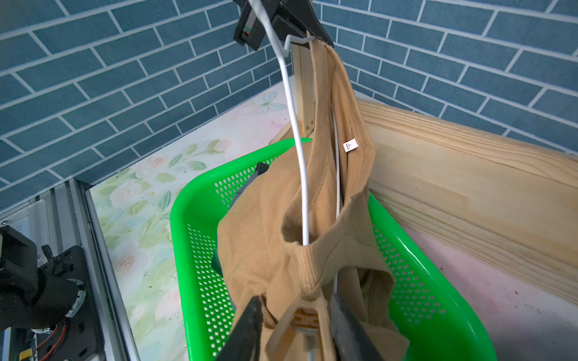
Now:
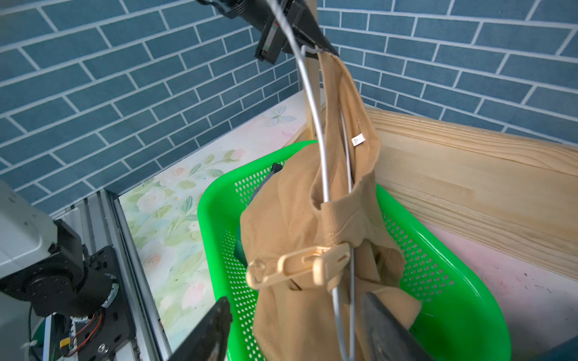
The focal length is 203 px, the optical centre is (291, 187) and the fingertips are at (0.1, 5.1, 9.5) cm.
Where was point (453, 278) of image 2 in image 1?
[444, 306]
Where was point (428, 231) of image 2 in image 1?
[421, 250]
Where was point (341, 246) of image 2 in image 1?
[317, 304]
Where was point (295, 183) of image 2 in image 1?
[279, 191]
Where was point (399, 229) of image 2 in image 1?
[391, 246]
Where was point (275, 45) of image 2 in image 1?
[258, 27]
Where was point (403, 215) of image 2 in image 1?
[396, 232]
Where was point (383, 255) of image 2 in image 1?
[371, 273]
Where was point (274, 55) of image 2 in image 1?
[256, 38]
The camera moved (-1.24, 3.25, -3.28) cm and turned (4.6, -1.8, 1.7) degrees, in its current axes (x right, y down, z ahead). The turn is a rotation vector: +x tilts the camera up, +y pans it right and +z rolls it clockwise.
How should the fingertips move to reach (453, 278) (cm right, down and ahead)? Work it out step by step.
Same point in image 1: (444, 306)
Lens distortion: small
Corrected for the turn = (444, 306) rotated by (-4.6, 1.8, -1.7) degrees = (467, 327)
Parallax in y = 327 - 278 = 49 px
Pixels from centre = 327 - 187 = 140 px
Depth = (focal length * move down - pixels from centre * move ahead) / parallax = (203 * 3.25 - 140 * (-3.28)) / 49 = (659.75 - (-459.2)) / 49 = 1118.95 / 49 = 22.8 cm
Right of the camera: about 18.1 cm
Down from the camera: about 9.6 cm
Offset = (right, down, depth) - fingertips = (18.1, 9.6, 22.8) - (0.1, 5.1, 9.5) = (18.0, 4.5, 13.3) cm
If I closed now, would that point be between the fingertips? no
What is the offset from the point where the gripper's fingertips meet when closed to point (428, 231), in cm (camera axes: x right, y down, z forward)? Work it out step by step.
Same point in image 1: (421, 250)
Lens distortion: small
Corrected for the turn = (421, 250) rotated by (-4.6, 1.8, -1.7) degrees = (436, 266)
Parallax in y = 266 - 231 = 35 px
Pixels from centre = 266 - 187 = 79 px
Depth = (focal length * move down - pixels from centre * move ahead) / parallax = (203 * 3.25 - 79 * (-3.28)) / 35 = (659.75 - (-259.12)) / 35 = 918.87 / 35 = 26.3 cm
Right of the camera: about 17.6 cm
Down from the camera: about 5.3 cm
Offset = (right, down, depth) - fingertips = (17.6, 5.3, 26.3) - (0.1, 5.1, 9.5) = (17.5, 0.2, 16.8) cm
If I closed now, would that point be between the fingertips? no
